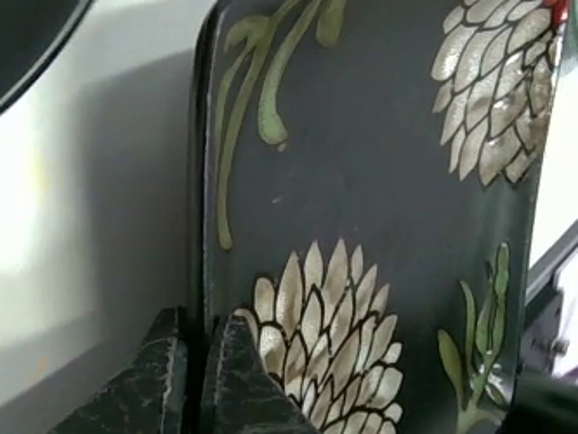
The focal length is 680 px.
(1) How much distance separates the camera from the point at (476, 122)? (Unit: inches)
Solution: Somewhere near 7.7 inches.
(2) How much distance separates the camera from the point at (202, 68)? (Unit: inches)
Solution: Somewhere near 4.7 inches.
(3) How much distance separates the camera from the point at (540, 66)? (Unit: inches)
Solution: Somewhere near 8.2 inches.
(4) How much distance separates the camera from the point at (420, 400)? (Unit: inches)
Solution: Somewhere near 8.2 inches.
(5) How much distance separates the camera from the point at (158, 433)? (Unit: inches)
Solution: Somewhere near 3.2 inches.
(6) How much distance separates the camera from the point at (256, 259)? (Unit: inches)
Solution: Somewhere near 5.8 inches.
